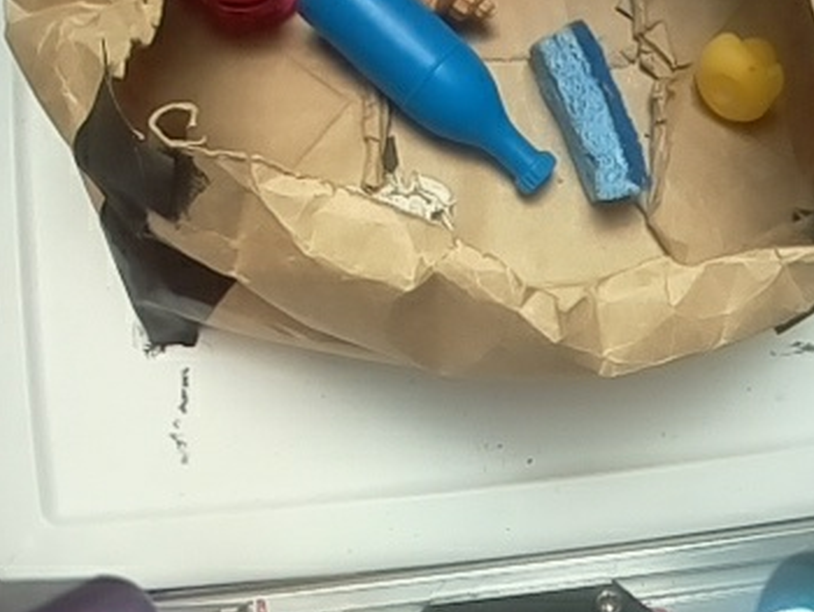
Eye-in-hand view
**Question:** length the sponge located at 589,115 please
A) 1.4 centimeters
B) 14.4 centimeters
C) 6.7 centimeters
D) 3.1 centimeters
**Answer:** C

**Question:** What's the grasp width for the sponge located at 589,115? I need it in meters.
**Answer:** 0.024 meters

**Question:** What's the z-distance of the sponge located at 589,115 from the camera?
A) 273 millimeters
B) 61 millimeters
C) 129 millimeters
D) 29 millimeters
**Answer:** A

